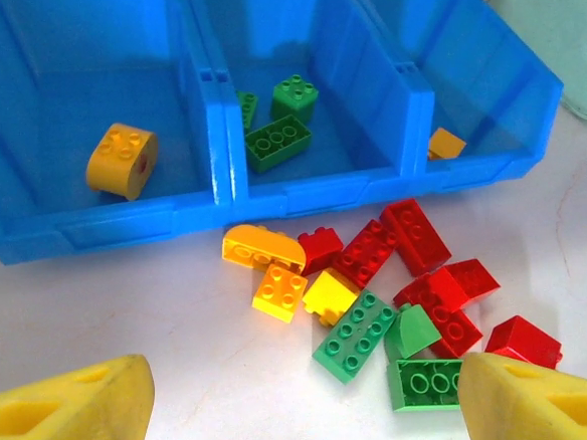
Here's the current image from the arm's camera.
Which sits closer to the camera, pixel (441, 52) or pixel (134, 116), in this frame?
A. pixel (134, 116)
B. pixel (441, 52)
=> A.
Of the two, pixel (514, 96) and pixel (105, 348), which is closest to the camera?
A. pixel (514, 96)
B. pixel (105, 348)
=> B.
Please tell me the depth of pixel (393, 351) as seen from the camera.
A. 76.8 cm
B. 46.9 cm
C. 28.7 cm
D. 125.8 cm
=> C.
